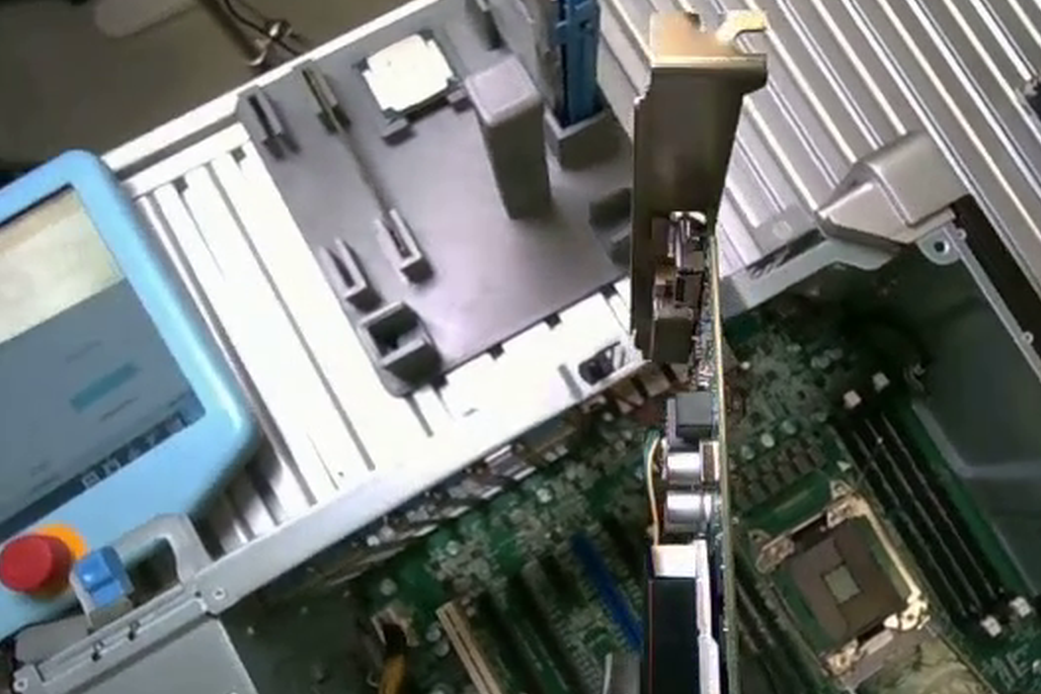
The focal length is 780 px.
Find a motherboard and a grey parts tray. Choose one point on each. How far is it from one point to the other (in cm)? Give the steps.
Motherboard: at (885, 615), depth ≈ 43.7 cm
Grey parts tray: at (398, 198), depth ≈ 48.0 cm
Difference in the image plane ≈ 37.8 cm
Depth difference = 48.0 - 43.7 = 4.3 cm
Straight-line distance = √(difference in the image plane² + depth difference²) = √(37.8² + 4.3²) = 38.0 cm
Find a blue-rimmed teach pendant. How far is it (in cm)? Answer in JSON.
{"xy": [125, 422], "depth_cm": 42.5}
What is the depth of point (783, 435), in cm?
45.2
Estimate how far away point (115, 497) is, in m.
0.412
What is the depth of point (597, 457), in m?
0.448
